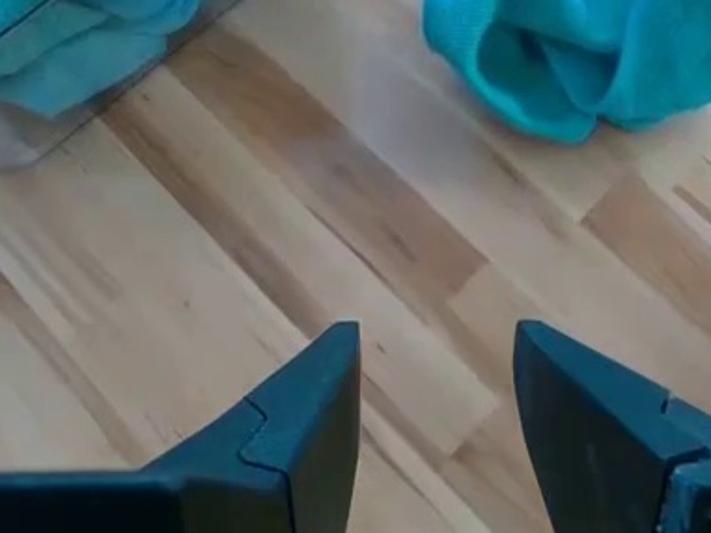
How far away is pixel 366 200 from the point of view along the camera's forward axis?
0.303 m

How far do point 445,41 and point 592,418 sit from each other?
22.3 centimetres

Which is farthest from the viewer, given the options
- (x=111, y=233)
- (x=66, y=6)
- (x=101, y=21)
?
(x=111, y=233)

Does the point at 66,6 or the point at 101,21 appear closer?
the point at 66,6

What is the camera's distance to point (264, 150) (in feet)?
1.029

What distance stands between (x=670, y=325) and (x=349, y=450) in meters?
0.237

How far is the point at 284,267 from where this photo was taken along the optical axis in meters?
0.301

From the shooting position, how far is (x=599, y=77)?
264 mm

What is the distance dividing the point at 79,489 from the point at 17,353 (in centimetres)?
31.0

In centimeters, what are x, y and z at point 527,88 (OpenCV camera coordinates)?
(8.4, -8.7, 28.7)

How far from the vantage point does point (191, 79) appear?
0.326 metres

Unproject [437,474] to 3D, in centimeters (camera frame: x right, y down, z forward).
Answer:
(3.7, 9.4, 27.5)

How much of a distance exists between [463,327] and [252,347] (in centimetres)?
10.1

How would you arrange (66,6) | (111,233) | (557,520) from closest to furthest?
(557,520), (66,6), (111,233)

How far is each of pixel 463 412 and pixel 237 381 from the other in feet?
0.351

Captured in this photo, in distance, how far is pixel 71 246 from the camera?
12.36 inches

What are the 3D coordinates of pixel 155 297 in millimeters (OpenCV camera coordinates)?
(-98, 15, 304)

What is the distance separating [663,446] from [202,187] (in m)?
0.281

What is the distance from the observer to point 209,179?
1.028 feet

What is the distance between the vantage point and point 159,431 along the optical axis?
11.48 inches

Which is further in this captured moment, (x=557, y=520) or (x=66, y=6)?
(x=66, y=6)

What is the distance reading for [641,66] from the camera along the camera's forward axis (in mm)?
250
